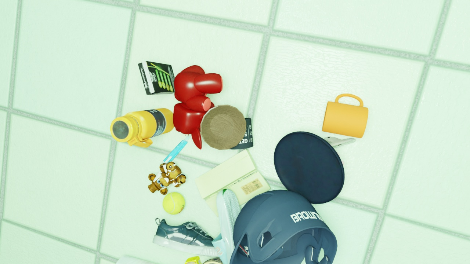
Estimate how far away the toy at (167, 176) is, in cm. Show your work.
Edge pixels: (149, 189), (180, 168)
Real span ≈ 11.0 cm
Span in the image = sqrt((180 - 149)^2 + (189 - 168)^2) = 37 px
Focal length ≈ 340 px
Distance from the camera = focal length * real span / span in the image = 340 * 11.0 / 37 = 101.1 cm
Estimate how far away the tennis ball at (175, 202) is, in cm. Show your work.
Edge pixels: (162, 203), (185, 203)
Real span ≈ 6.7 cm
Span in the image = 185 - 162 = 23 px
Distance from the camera = focal length * real span / span in the image = 340 * 6.7 / 23 = 99.0 cm
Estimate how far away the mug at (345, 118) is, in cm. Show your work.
Edge pixels: (325, 110), (367, 118)
Real span ≈ 10.8 cm
Span in the image = sqrt((367 - 325)^2 + (118 - 110)^2) = 43 px
Distance from the camera = focal length * real span / span in the image = 340 * 10.8 / 43 = 85.4 cm
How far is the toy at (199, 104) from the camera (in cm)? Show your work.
Edge pixels: (219, 74), (194, 144)
Real span ≈ 20.0 cm
Span in the image = sqrt((219 - 194)^2 + (144 - 74)^2) = 74 px
Distance from the camera = focal length * real span / span in the image = 340 * 20.0 / 74 = 91.9 cm
